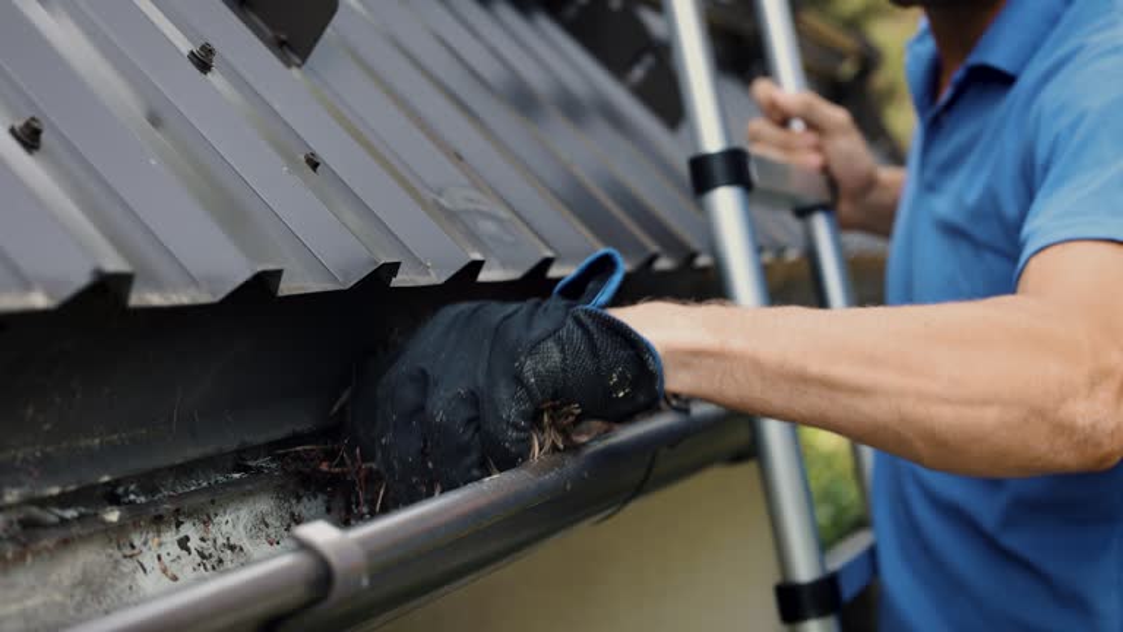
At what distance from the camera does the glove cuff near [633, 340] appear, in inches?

around 39 in

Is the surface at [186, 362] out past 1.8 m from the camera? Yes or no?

no

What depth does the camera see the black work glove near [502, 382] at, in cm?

around 98 cm

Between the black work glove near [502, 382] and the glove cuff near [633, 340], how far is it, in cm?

around 9 cm

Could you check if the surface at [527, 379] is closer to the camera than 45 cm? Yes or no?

no

